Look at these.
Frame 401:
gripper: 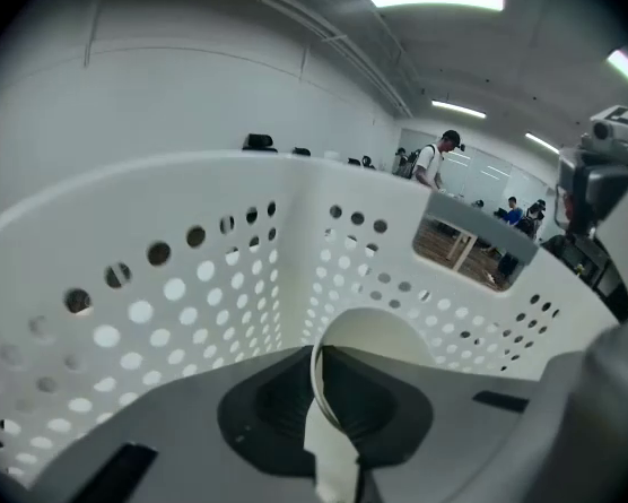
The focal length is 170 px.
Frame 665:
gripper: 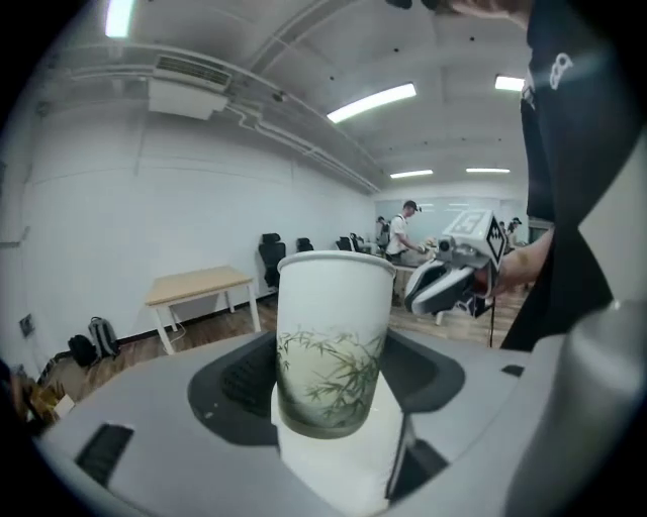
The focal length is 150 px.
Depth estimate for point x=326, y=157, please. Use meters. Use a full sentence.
In this image, the depth of point x=326, y=157 is roughly 2.97 meters.
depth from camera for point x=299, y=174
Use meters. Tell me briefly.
Looking through the camera, point x=299, y=174 is about 3.03 meters away.
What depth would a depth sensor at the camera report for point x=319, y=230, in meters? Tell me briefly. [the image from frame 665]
By my estimate, point x=319, y=230 is 3.66 meters from the camera.
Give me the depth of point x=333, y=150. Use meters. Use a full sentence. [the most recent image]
Relative to the camera, point x=333, y=150 sits at a depth of 3.43 meters.
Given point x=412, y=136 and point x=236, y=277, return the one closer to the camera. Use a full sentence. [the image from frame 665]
Of point x=236, y=277 and point x=412, y=136, the one nearer the lens is point x=236, y=277.
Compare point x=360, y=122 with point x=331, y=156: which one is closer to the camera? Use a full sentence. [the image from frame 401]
From the camera's viewpoint, the closer of point x=360, y=122 and point x=331, y=156 is point x=331, y=156.
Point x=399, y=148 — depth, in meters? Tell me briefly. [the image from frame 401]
Point x=399, y=148 appears at a camera distance of 4.63 meters.
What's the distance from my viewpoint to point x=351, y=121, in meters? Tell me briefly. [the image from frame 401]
Point x=351, y=121 sits 3.14 meters from the camera.
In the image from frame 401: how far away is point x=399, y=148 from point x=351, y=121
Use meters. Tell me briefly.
The distance from point x=351, y=121 to point x=399, y=148 is 2.42 meters.
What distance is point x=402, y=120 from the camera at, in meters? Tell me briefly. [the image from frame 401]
The camera's distance to point x=402, y=120 comes out to 4.29 meters.
